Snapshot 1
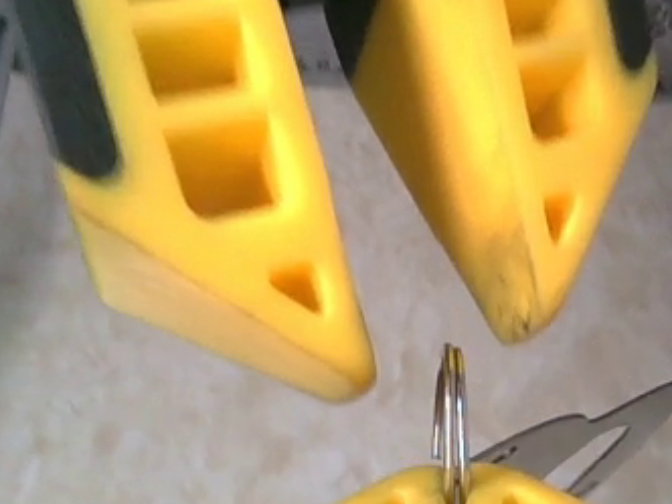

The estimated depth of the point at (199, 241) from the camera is 9 centimetres.
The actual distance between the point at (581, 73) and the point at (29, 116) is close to 66 centimetres.
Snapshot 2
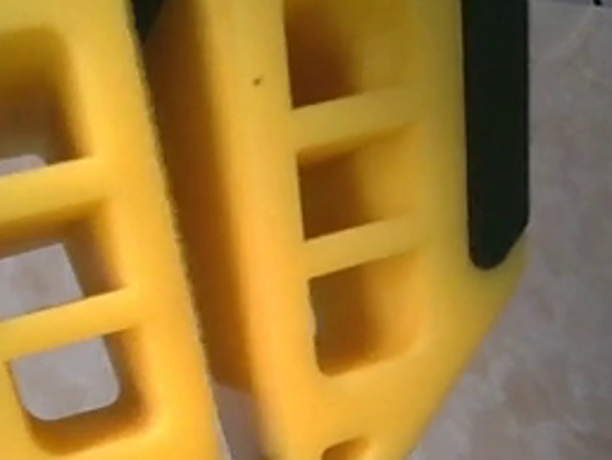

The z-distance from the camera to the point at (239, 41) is 7 centimetres.
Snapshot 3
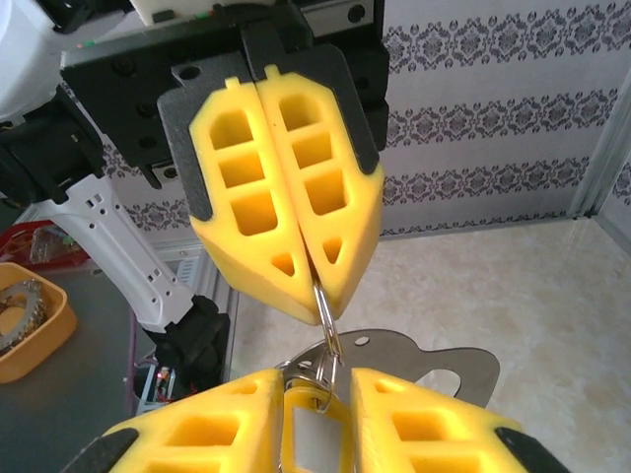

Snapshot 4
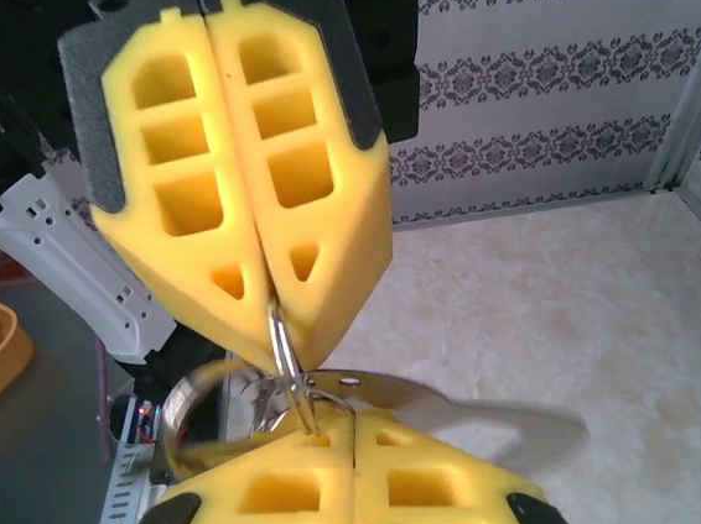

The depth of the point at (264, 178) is 8 centimetres.
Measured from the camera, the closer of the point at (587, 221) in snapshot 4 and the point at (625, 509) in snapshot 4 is the point at (625, 509) in snapshot 4.
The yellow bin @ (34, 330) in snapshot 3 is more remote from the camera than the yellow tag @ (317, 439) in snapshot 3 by 55 centimetres.
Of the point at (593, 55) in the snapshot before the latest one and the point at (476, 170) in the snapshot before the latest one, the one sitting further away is the point at (476, 170) in the snapshot before the latest one.
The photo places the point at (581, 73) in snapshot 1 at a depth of 10 centimetres.
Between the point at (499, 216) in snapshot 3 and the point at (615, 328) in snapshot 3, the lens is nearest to the point at (615, 328) in snapshot 3.
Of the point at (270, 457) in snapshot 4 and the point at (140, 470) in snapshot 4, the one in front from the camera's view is the point at (270, 457) in snapshot 4.
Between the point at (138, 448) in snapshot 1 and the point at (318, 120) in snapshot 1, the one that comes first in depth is the point at (138, 448) in snapshot 1.
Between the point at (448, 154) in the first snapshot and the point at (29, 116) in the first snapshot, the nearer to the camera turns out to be the point at (448, 154) in the first snapshot.
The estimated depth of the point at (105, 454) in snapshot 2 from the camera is 7 centimetres.
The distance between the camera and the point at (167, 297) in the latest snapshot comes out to 9 centimetres.
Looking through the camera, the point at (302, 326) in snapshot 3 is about 64 centimetres away.
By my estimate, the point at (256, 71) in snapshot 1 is 9 centimetres from the camera.
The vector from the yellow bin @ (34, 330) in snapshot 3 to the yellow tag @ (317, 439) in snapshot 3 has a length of 73 centimetres.
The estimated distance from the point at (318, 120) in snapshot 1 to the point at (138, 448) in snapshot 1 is 33 centimetres.
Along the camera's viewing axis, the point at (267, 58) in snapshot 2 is 7 centimetres out.
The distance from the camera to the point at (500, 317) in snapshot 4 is 65 centimetres.
